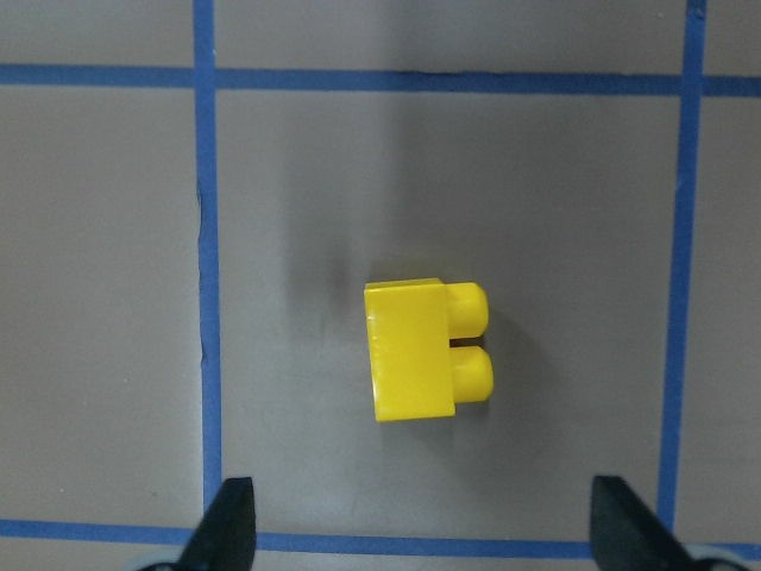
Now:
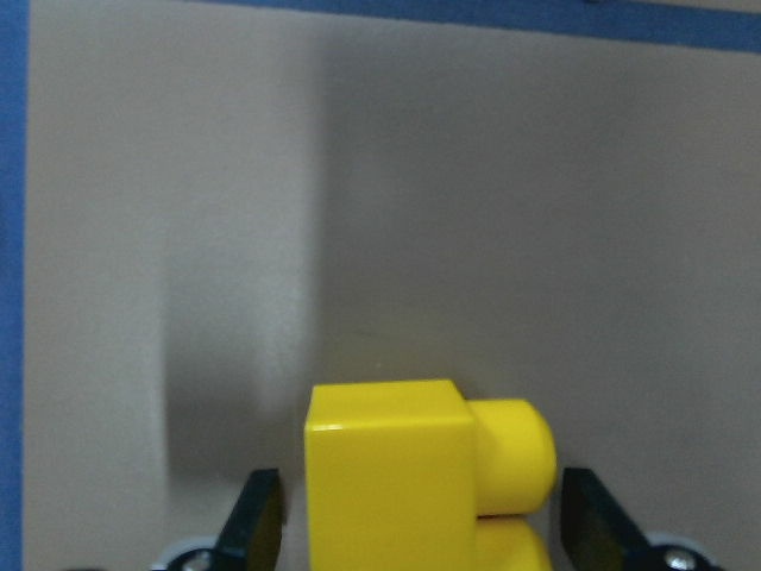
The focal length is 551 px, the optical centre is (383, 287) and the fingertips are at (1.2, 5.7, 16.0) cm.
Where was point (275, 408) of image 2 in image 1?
[347, 295]
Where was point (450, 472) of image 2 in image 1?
[434, 310]
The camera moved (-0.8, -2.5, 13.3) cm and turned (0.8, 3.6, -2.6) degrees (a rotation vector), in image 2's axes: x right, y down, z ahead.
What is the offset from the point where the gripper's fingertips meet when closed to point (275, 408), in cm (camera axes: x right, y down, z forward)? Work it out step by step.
Same point in image 1: (347, 295)
Lens distortion: small
With the camera's turn undone = (347, 295) rotated by (-0.8, -3.6, 2.6) degrees = (312, 300)
Disparity in y = 300 - 408 = -108 px
Pixels from centre = 300 - 287 = 13 px
Depth = (focal length · move down - pixels from centre · move ahead) / disparity = (551 · (-2.5) - 13 · 13.3) / (-108) = (-1377.5 - 172.9) / (-108) = -1550.4 / (-108) = 14.4 cm
Right of the camera = (x - centre x) · depth / focal length = (275 - 383) · 14.4 / 551 = -2.8 cm
Down from the camera = (y - centre y) · depth / focal length = (408 - 287) · 14.4 / 551 = 3.2 cm
From the fingertips = (right, down, depth) - fingertips = (-2.8, 3.2, 14.4) - (1.2, 5.7, 16.0) = (-4.0, -2.5, -1.6) cm
If I closed now, would that point be between the fingertips? no
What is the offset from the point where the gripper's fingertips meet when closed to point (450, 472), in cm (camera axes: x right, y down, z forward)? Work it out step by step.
Same point in image 1: (434, 310)
Lens distortion: small
With the camera's turn undone = (434, 310) rotated by (-0.8, -3.6, 2.6) degrees = (398, 319)
Disparity in y = 319 - 472 = -153 px
Pixels from centre = 319 - 287 = 32 px
Depth = (focal length · move down - pixels from centre · move ahead) / disparity = (551 · (-2.5) - 32 · 13.3) / (-153) = (-1377.5 - 425.6) / (-153) = -1803.1 / (-153) = 11.8 cm
Right of the camera = (x - centre x) · depth / focal length = (450 - 383) · 11.8 / 551 = 1.4 cm
Down from the camera = (y - centre y) · depth / focal length = (472 - 287) · 11.8 / 551 = 4.0 cm
From the fingertips = (right, down, depth) - fingertips = (1.4, 4.0, 11.8) - (1.2, 5.7, 16.0) = (0.2, -1.7, -4.2) cm
If I closed now, would that point be between the fingertips? no
